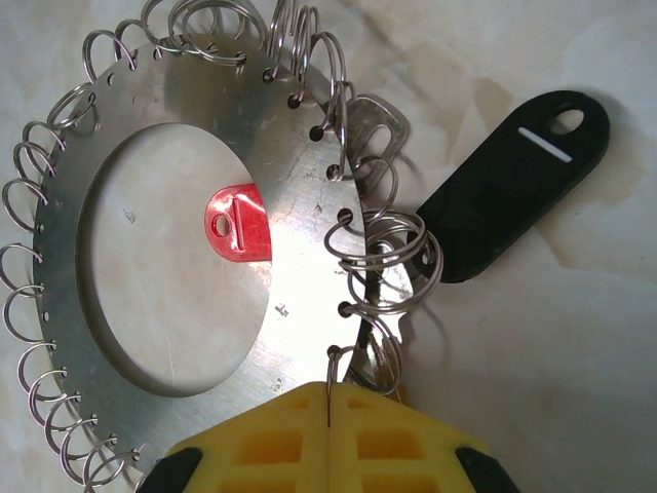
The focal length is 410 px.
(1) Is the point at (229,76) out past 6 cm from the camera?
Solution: yep
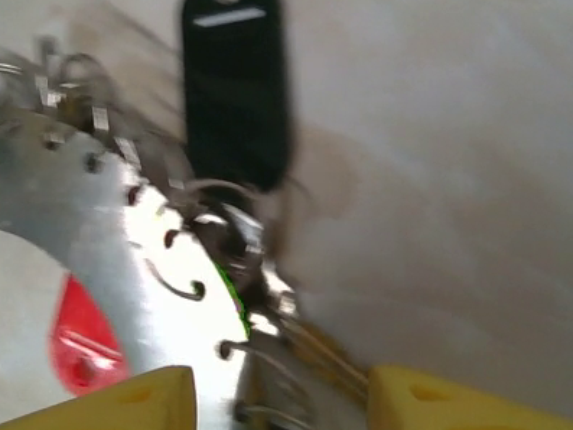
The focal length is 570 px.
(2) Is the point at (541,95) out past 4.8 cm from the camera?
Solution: yep
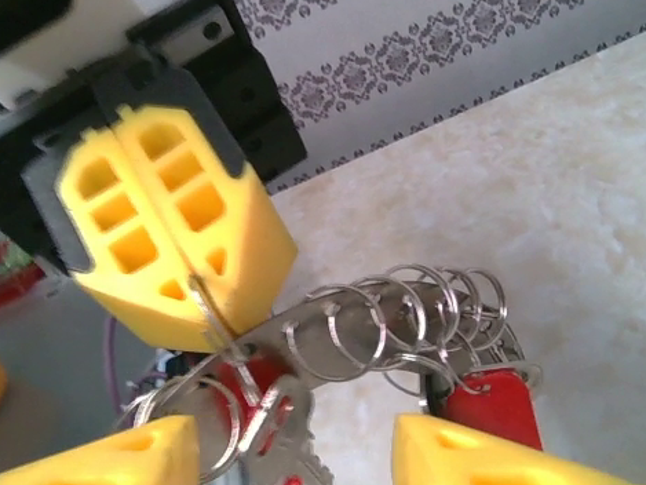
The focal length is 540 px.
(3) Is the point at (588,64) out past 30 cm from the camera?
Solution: yep
